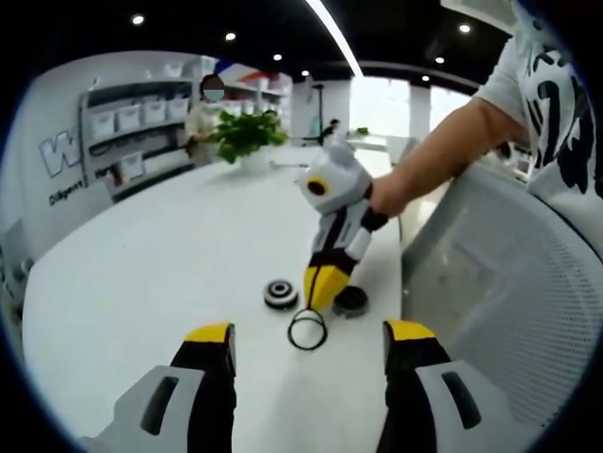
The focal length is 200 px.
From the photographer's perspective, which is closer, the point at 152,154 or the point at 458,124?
the point at 458,124

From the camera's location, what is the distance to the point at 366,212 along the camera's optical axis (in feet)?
0.687

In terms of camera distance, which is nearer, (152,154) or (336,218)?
(336,218)

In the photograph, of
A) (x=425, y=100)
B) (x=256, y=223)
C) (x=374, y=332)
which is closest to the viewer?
(x=374, y=332)

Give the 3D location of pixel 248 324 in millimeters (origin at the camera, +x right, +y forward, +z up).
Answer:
(-69, 212, -108)

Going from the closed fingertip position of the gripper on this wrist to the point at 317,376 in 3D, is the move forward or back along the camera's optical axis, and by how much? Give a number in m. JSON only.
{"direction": "forward", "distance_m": 0.043}

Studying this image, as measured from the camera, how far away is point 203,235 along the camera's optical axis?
391 millimetres

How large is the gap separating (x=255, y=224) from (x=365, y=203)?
280mm

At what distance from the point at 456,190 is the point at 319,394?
328 millimetres

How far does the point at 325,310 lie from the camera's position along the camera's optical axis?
9.14 inches

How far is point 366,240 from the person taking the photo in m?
0.206

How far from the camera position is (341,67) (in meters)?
3.812

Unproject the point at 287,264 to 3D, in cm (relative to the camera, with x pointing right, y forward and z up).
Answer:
(-3.0, 31.1, -5.1)

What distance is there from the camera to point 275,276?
287mm

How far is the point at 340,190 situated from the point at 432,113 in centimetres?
548.0

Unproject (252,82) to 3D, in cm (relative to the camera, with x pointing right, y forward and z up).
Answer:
(-98.0, 281.7, 272.1)

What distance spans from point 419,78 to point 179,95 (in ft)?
17.251

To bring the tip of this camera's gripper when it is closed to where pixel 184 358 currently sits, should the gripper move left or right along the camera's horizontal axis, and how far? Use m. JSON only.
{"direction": "left", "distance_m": 0.056}

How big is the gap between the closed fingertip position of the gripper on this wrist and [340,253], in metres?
0.099

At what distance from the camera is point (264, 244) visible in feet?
1.180

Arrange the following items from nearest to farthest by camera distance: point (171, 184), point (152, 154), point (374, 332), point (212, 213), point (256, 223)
point (374, 332), point (256, 223), point (212, 213), point (171, 184), point (152, 154)

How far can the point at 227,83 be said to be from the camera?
88.42 inches

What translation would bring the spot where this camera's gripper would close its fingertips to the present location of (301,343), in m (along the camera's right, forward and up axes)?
(-0.009, 0.076, -0.061)

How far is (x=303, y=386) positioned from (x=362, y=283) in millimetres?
165

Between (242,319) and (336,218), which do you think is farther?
(336,218)

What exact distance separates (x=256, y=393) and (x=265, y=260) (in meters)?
0.209

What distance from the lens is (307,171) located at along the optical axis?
0.229 m
